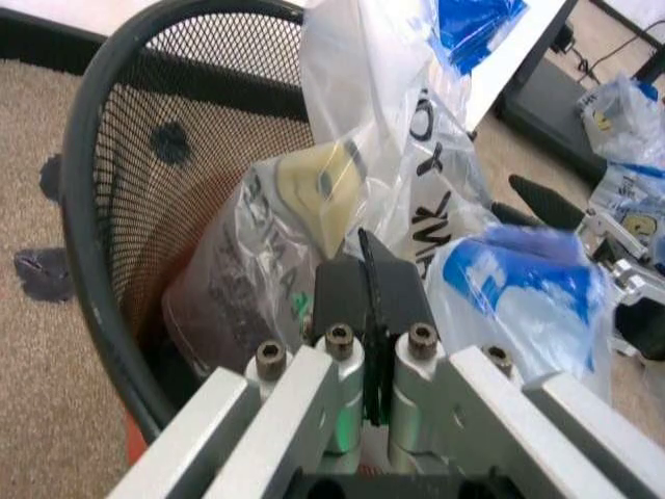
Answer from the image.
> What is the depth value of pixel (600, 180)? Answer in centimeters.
99.5
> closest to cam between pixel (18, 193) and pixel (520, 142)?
pixel (18, 193)
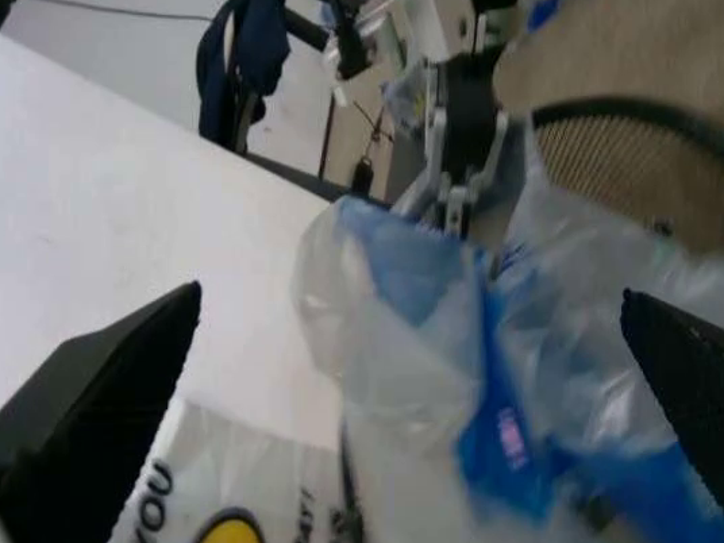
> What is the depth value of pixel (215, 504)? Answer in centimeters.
43.4
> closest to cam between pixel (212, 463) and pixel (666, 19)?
pixel (212, 463)
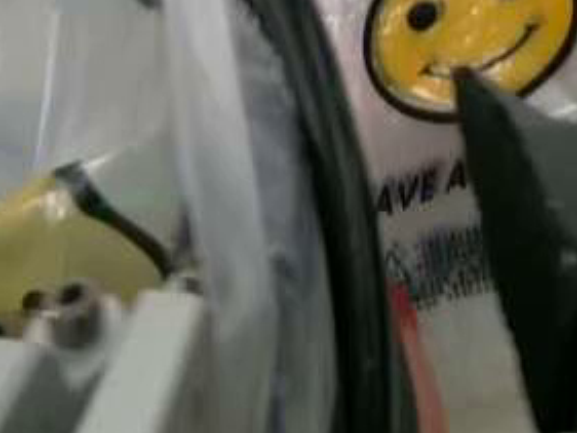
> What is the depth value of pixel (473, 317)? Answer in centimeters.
42.7
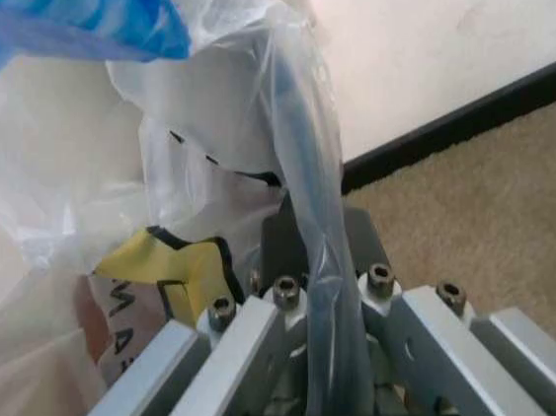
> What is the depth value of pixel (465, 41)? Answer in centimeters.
40.4
